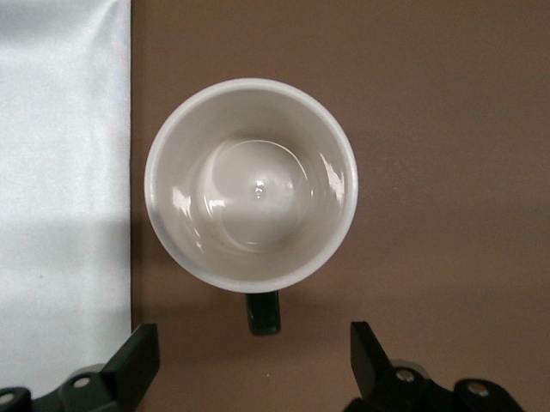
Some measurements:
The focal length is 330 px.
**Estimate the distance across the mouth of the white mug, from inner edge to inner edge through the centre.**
9.6 centimeters

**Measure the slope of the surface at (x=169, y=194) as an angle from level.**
90°

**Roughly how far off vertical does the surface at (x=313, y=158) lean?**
11°

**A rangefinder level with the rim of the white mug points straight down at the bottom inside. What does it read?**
7.1 centimeters

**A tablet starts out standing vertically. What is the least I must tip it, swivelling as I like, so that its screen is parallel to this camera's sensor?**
89°

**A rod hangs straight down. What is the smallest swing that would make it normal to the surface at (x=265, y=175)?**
3°

